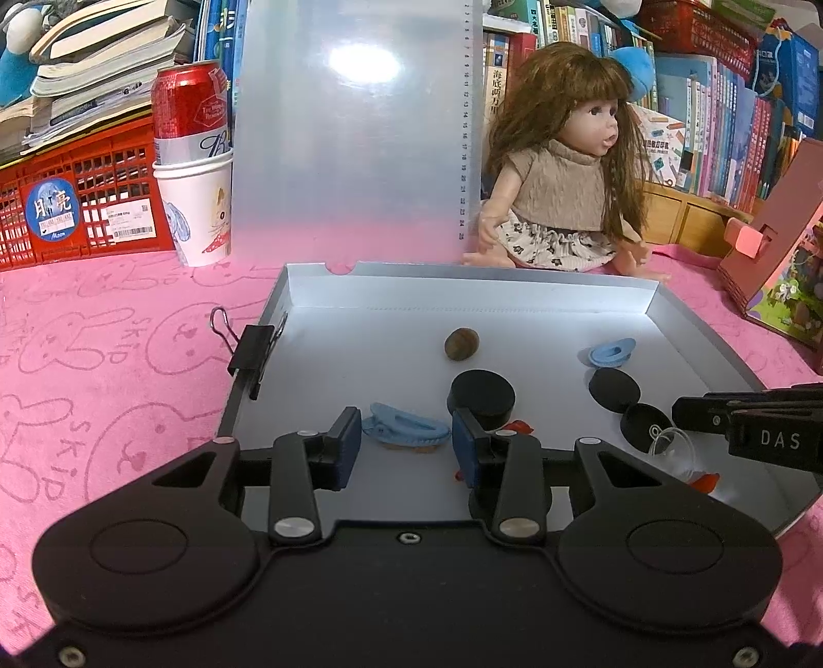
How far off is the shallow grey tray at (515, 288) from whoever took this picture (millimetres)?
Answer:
263 millimetres.
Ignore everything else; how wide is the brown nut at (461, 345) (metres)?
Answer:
I'd put it at 0.020 metres.
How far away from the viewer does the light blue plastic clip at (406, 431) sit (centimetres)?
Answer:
About 16.5 centimetres from the camera.
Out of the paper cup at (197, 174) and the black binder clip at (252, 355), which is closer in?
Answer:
The black binder clip, by the look of it.
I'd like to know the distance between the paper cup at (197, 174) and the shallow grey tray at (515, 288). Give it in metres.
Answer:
roughly 0.264 metres
